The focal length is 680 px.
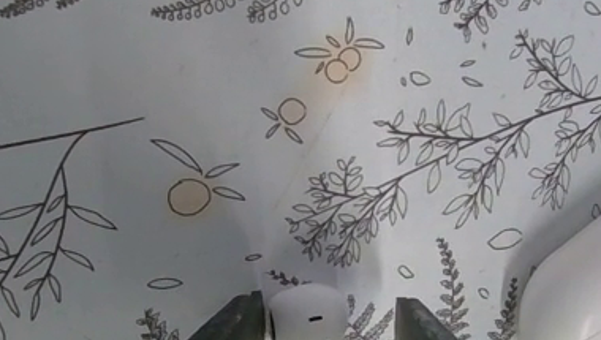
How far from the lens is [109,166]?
13.3 cm

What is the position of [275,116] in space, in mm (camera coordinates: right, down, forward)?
(-5, -11, 143)

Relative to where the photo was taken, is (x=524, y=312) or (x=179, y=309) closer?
(x=179, y=309)

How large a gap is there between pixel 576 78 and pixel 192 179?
0.324 ft

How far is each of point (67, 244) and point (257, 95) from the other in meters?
0.047

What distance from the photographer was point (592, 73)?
6.70 inches

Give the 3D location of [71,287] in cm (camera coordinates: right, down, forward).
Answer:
(-4.5, 2.3, 13.6)

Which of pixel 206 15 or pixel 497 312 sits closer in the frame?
pixel 206 15

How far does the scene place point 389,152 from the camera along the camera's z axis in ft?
0.507

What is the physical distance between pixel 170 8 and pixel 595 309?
0.119 meters

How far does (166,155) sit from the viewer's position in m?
0.137

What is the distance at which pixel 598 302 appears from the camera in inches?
6.32

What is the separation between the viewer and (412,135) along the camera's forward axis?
0.156 meters

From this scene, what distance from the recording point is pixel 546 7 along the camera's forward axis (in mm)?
161

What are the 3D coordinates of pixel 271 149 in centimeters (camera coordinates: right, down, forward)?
(-0.6, -0.4, 14.4)

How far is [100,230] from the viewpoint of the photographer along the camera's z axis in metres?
0.135

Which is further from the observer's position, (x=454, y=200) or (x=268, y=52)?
(x=454, y=200)

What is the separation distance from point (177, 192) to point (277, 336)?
40 millimetres

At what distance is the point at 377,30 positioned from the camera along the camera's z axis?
14.7 cm

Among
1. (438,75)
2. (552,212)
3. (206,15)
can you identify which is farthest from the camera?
(552,212)

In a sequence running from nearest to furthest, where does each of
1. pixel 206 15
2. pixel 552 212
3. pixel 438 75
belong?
1. pixel 206 15
2. pixel 438 75
3. pixel 552 212

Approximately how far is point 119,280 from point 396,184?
0.065 meters
